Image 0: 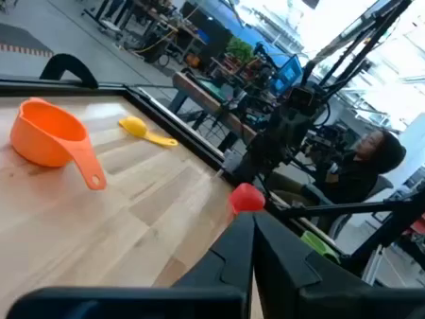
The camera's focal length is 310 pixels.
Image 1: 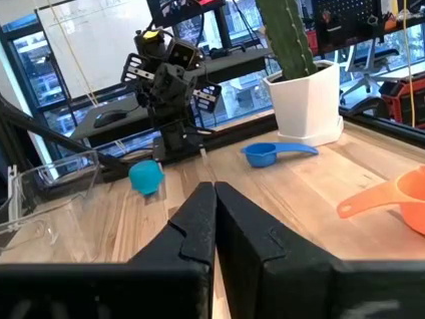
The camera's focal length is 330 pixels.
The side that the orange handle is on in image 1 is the right.
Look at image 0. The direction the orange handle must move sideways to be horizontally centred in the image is right.
